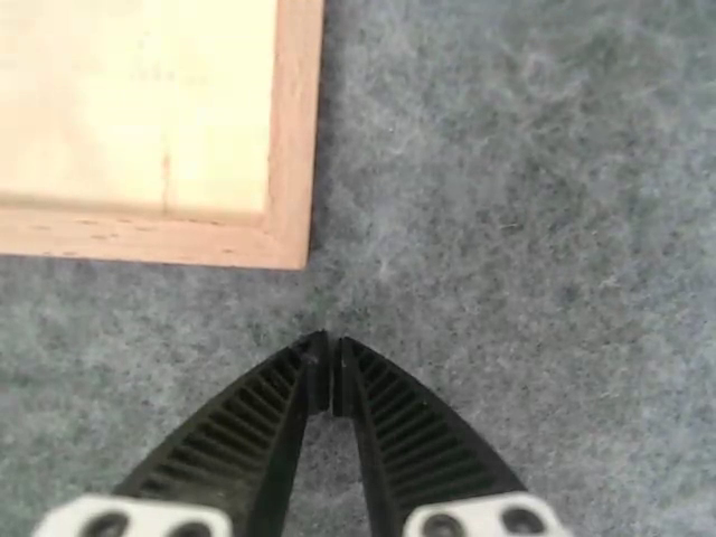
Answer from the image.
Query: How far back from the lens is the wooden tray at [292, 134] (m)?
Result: 0.109 meters
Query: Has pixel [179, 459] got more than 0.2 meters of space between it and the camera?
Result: nope
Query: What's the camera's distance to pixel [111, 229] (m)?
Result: 0.109 meters
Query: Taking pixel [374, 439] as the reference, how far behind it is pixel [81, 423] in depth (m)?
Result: 0.024 meters
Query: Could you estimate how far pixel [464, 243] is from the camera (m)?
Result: 0.122 meters
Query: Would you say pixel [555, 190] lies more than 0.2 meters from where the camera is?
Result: nope
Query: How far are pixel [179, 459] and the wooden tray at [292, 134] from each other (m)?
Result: 0.067 meters
